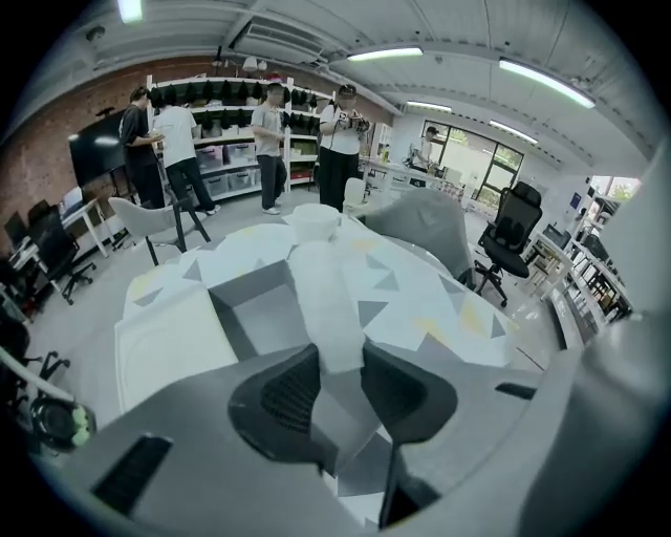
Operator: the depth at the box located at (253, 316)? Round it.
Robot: 22 cm
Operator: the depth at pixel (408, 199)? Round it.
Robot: 68 cm
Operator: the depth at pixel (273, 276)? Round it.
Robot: 25 cm
